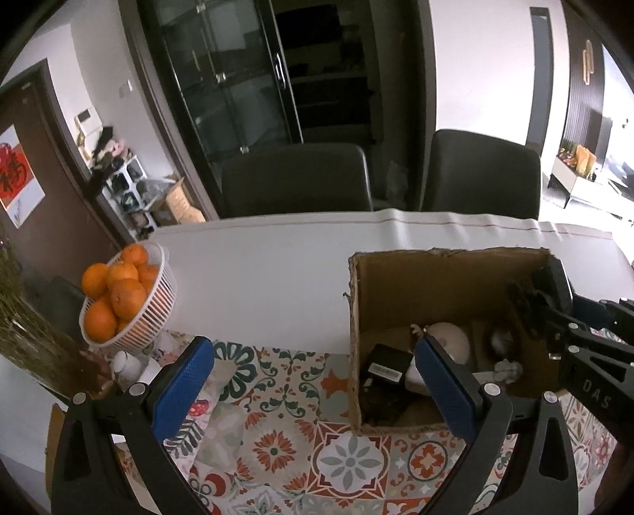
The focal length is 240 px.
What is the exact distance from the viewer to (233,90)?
1.043 meters

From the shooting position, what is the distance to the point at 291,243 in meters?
0.461

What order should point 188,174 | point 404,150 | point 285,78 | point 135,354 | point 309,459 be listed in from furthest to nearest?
1. point 188,174
2. point 404,150
3. point 285,78
4. point 135,354
5. point 309,459

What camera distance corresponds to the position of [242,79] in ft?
3.241

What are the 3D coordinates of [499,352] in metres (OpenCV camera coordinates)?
(0.231, 0.104, 0.227)

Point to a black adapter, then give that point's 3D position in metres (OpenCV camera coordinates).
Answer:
(386,367), at (0.079, 0.106, 0.243)

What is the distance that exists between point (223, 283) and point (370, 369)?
11.82 inches

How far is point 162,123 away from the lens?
1082 mm

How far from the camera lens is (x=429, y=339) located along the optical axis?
10.0cm

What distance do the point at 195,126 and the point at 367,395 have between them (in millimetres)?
1652

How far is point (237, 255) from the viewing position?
466 mm

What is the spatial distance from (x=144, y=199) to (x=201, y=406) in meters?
1.644

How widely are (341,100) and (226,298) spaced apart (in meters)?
2.889

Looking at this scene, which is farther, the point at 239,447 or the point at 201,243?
the point at 201,243

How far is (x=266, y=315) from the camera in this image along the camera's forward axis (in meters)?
0.367

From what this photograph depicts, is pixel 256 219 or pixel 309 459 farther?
pixel 256 219

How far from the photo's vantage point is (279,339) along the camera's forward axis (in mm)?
336

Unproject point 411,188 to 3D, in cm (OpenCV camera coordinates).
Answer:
(65.9, -54.6, 149.3)
